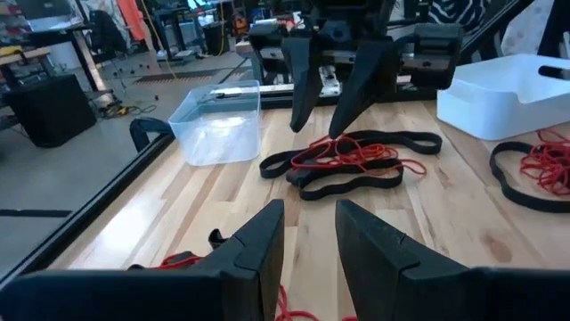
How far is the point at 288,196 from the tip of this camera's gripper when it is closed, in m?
0.271

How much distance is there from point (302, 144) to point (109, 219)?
0.306 meters

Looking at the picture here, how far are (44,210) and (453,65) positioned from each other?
8.151 feet

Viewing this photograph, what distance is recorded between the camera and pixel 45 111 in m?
2.697

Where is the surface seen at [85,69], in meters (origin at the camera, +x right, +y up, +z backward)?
(-2.737, 1.259, -3.870)

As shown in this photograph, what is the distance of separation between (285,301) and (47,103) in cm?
342.2

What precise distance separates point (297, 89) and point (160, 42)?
18.053 ft

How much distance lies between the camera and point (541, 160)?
36.0 cm

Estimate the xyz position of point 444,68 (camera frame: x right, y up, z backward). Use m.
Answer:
(0.122, 0.073, -0.221)

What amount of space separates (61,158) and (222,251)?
3251mm

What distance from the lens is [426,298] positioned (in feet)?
0.166

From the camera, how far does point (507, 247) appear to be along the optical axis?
0.895ft

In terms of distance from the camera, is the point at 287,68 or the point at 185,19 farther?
the point at 185,19

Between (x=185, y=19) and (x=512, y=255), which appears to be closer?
(x=512, y=255)

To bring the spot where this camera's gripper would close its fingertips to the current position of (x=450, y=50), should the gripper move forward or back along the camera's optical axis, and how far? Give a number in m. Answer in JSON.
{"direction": "forward", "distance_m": 0.100}

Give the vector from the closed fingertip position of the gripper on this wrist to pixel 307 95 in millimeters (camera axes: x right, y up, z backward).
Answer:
(7, 75, -132)

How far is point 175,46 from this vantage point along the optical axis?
16.918 ft

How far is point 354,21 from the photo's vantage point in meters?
0.237

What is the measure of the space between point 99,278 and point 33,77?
13.320 feet

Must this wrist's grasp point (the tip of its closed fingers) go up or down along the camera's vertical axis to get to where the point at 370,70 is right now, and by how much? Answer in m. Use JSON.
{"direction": "up", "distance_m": 0.089}

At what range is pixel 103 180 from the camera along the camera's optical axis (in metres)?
2.167

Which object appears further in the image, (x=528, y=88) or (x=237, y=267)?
(x=528, y=88)

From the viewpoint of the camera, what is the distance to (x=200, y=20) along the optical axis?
16.769 feet

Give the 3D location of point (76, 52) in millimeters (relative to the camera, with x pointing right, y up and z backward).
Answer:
(-2766, 1452, -3744)

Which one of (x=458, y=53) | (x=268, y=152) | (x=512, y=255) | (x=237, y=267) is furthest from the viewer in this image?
(x=268, y=152)

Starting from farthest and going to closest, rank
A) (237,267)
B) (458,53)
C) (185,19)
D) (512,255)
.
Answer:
1. (185,19)
2. (512,255)
3. (458,53)
4. (237,267)

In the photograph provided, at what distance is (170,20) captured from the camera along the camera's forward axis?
15.961 ft
